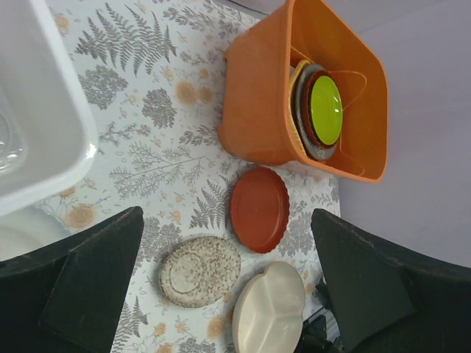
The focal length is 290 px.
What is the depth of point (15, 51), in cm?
23.7
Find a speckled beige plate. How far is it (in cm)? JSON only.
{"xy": [199, 273], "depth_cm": 48.2}
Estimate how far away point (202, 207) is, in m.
0.50
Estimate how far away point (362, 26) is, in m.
0.75
